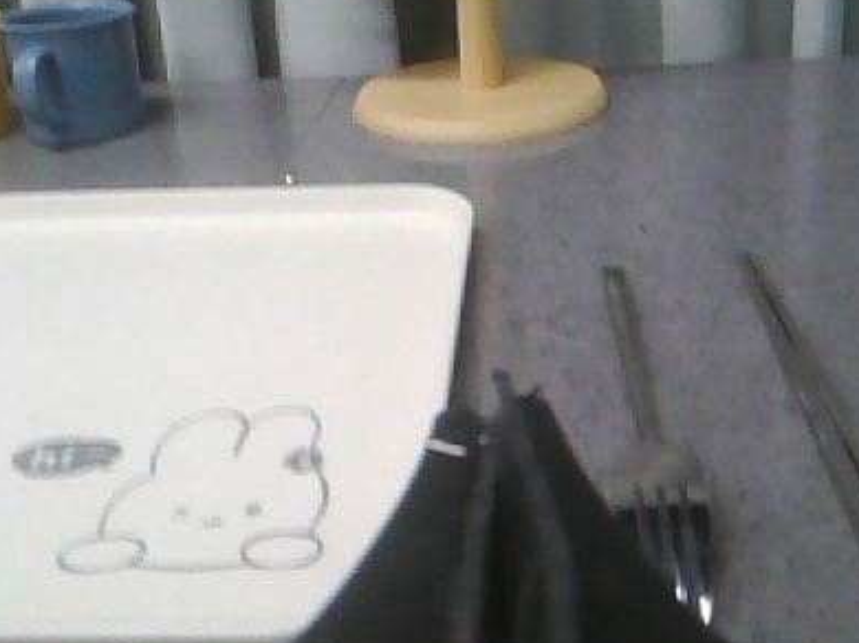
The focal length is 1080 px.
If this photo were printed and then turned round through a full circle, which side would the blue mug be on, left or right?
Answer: left
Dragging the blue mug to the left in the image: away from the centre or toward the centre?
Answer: away from the centre
